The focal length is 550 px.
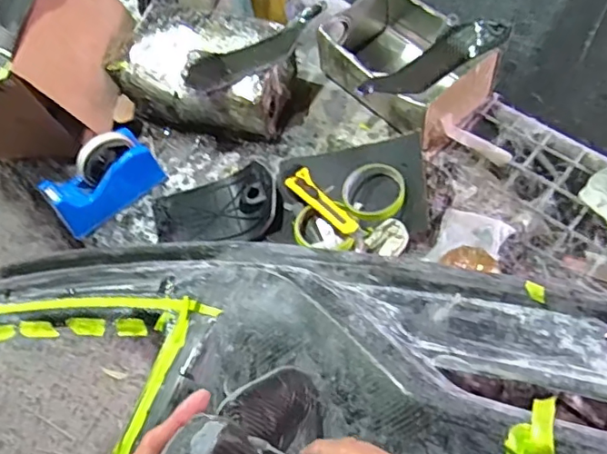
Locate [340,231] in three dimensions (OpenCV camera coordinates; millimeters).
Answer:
(50, 6, 748)

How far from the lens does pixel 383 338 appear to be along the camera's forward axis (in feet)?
1.724

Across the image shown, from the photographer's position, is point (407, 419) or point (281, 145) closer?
point (407, 419)

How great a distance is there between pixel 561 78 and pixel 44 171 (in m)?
1.262

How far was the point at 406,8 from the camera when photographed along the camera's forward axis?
99.8 cm

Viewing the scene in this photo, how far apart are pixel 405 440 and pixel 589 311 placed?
24.0cm

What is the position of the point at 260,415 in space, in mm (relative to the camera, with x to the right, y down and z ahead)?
(-32, 138, 403)

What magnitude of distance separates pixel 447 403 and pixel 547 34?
1.258 m

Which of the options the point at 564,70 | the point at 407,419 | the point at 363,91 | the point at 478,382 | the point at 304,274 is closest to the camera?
the point at 407,419

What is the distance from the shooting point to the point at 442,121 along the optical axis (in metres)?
0.842

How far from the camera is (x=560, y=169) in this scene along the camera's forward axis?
83.2 cm

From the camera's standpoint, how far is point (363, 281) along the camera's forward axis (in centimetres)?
60.3

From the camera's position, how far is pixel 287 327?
0.561 metres

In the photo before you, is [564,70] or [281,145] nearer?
[281,145]

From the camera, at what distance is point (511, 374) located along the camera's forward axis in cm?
50.9

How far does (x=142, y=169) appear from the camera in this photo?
823 millimetres

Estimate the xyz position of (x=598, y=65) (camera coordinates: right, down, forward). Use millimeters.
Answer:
(730, -399, 1358)

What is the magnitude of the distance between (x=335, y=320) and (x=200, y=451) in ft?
0.809

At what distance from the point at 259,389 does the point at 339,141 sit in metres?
0.488

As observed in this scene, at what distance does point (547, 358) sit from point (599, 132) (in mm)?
1102

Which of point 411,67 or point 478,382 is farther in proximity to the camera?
point 411,67

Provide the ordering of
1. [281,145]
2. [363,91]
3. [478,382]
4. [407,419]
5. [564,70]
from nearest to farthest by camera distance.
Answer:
1. [407,419]
2. [478,382]
3. [363,91]
4. [281,145]
5. [564,70]

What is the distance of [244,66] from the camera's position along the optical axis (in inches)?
31.78
